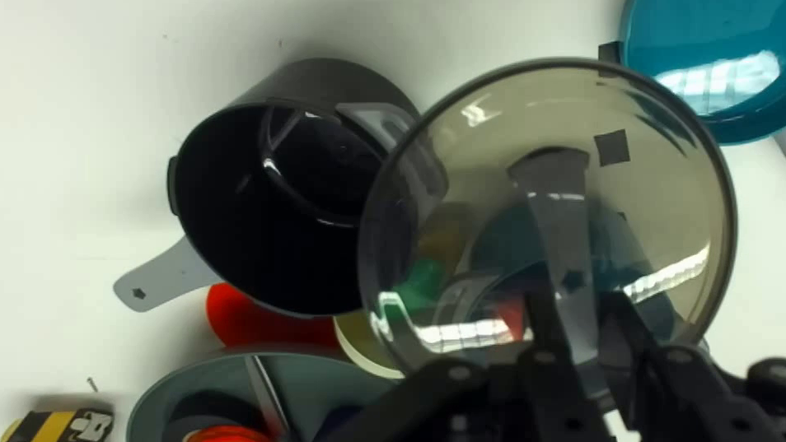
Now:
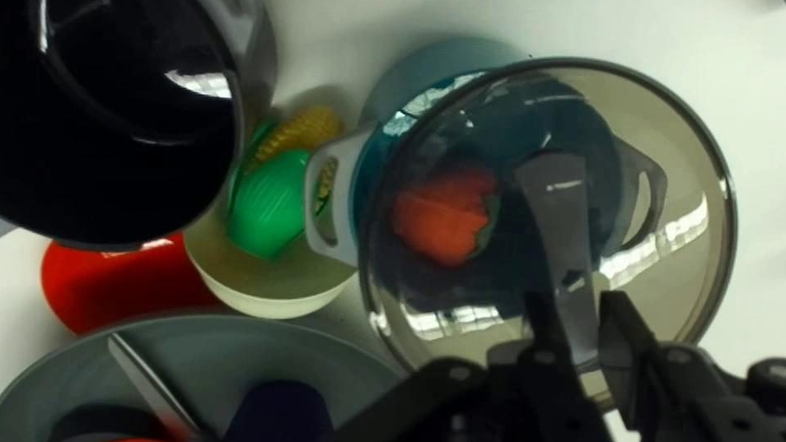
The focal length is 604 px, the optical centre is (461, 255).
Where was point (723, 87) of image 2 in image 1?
[776, 267]
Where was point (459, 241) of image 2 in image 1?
hidden
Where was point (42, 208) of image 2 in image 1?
[248, 274]
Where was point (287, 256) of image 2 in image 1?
hidden
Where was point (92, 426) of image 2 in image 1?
[213, 410]
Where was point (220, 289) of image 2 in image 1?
[351, 350]
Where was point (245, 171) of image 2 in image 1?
hidden
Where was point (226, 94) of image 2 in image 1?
hidden
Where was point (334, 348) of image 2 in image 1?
hidden
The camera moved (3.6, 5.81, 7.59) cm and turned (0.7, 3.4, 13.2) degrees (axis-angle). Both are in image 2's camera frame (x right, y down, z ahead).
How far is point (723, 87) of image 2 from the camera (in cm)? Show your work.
In image 1: (776, 267)
Lens distortion: small
Corrected for the turn = (776, 267) rotated by (-0.7, -3.4, -13.2) degrees = (727, 208)
Disparity in y = 208 - 87 = 121 px
Pixels from centre = 208 - 255 = -47 px
Depth = (focal length · move down - pixels from centre · move ahead) / disparity = (604 · 5.81 - (-47) · 7.59) / 121 = (3509.24 - (-356.73)) / 121 = 3865.97 / 121 = 32.0 cm
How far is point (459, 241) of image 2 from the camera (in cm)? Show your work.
In image 1: hidden, so can't triangulate
Depth by eye ≈ 18.1 cm
